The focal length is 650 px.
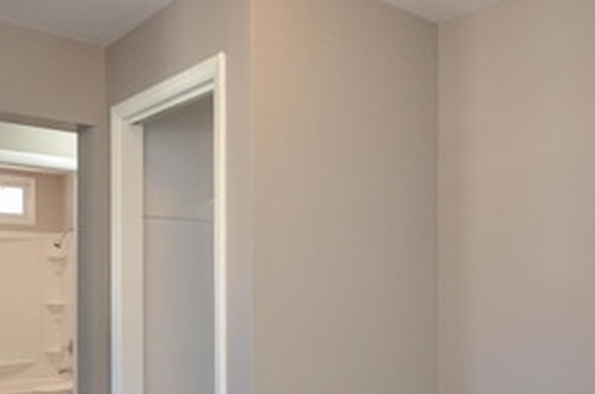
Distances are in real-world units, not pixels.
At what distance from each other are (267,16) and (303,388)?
128cm

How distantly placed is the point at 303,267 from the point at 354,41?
2.96ft

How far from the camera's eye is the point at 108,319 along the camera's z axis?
9.49 feet

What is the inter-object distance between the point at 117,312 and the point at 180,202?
677mm

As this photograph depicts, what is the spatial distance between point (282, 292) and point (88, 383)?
4.23 ft

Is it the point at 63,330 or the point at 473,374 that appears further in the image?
the point at 63,330

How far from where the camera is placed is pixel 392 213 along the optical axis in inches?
104

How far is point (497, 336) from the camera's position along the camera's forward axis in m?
2.61

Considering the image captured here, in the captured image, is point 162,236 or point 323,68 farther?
point 162,236

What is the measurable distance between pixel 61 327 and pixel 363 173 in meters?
4.37

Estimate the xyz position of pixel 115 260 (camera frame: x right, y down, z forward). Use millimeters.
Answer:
(-824, 292, 2858)

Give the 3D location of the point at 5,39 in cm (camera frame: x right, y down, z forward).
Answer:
(-124, -66, 277)

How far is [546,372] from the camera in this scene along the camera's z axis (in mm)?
2448

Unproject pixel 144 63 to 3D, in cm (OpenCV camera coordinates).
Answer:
(-65, -55, 279)

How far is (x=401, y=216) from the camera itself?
2687 mm

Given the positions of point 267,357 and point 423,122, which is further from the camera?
point 423,122

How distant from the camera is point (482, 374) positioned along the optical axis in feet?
8.63

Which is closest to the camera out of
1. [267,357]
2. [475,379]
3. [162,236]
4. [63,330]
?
[267,357]

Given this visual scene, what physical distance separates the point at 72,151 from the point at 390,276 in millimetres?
2478

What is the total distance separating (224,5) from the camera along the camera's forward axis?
93.5 inches

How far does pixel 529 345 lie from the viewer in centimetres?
251

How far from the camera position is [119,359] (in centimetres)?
279

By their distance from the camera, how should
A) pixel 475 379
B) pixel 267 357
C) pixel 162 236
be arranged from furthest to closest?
pixel 162 236
pixel 475 379
pixel 267 357
